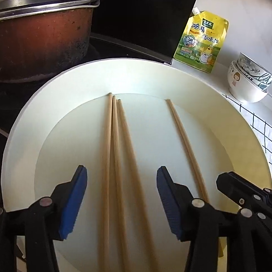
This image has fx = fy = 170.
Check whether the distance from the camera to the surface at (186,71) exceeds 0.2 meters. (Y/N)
Y
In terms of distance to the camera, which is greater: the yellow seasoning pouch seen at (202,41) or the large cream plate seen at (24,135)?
the yellow seasoning pouch
